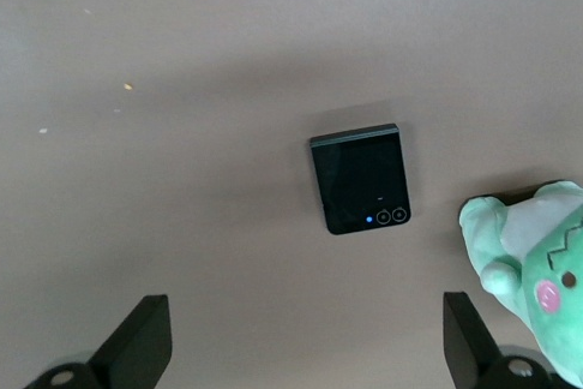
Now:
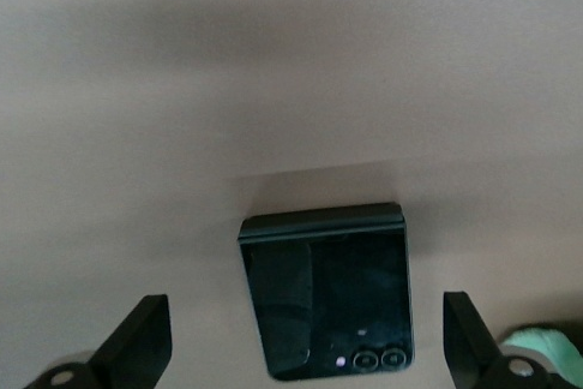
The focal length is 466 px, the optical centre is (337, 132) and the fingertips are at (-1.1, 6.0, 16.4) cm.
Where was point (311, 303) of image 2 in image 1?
[350, 182]
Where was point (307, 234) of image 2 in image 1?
[346, 140]
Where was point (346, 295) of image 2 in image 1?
[369, 177]
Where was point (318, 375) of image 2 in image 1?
[356, 229]
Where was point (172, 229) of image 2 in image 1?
[270, 147]
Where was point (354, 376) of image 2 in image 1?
[377, 228]
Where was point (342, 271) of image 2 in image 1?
[366, 161]
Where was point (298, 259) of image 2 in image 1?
[341, 155]
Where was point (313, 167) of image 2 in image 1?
[347, 105]
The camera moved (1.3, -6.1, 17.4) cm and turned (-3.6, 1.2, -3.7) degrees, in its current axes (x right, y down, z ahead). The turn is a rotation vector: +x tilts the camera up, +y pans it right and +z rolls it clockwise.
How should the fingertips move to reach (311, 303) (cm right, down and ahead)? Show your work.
Match in image 1: (350, 182)
Lens distortion: small
Without the rotation = (350, 182) rotated by (3.6, -1.2, 3.7) degrees = (338, 153)
Shift in y = 153 − 303 = -150 px
Pixels from centre = 153 − 132 = 21 px
Depth = (focal length × move down − pixels from centre × move ahead) / shift = (466 × (-6.1) − 21 × 17.4) / (-150) = (-2842.6 − 365.4) / (-150) = -3208 / (-150) = 21.4 cm
Right of the camera = (x − centre x) × depth / focal length = (311 − 337) × 21.4 / 466 = -1.2 cm
Down from the camera = (y − centre y) × depth / focal length = (303 − 132) × 21.4 / 466 = 7.9 cm
From the fingertips = (right, down, depth) − fingertips = (-1.2, 7.9, 21.4) − (-1.1, 6.0, 16.4) = (-0.1, 1.9, 5.0) cm
Is that point where the fingertips would close? no
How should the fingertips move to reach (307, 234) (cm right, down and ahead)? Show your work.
Match in image 1: (346, 140)
Lens distortion: small
Without the rotation = (346, 140) rotated by (3.6, -1.2, 3.7) degrees = (337, 111)
Shift in y = 111 − 234 = -123 px
Pixels from centre = 111 − 132 = -21 px
Depth = (focal length × move down − pixels from centre × move ahead) / shift = (466 × (-6.1) − (-21) × 17.4) / (-123) = (-2842.6 − (-365.4)) / (-123) = -2477.2 / (-123) = 20.1 cm
Right of the camera = (x − centre x) × depth / focal length = (307 − 337) × 20.1 / 466 = -1.3 cm
Down from the camera = (y − centre y) × depth / focal length = (234 − 132) × 20.1 / 466 = 4.4 cm
From the fingertips = (right, down, depth) − fingertips = (-1.3, 4.4, 20.1) − (-1.1, 6.0, 16.4) = (-0.2, -1.6, 3.7) cm
Is that point where the fingertips would close? no
